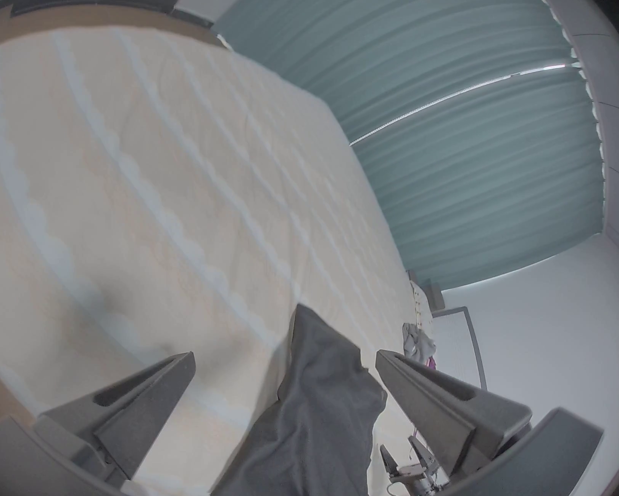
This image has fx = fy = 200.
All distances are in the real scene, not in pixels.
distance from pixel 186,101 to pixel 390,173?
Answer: 158.6 centimeters
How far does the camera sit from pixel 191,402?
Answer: 9.7 centimeters
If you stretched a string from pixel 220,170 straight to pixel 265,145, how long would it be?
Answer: 12.4 centimeters
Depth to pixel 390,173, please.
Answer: 148.7 centimeters
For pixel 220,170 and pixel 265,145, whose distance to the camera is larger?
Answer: Pixel 265,145
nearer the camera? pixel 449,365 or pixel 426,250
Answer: Pixel 449,365
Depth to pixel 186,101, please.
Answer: 16.8 centimeters
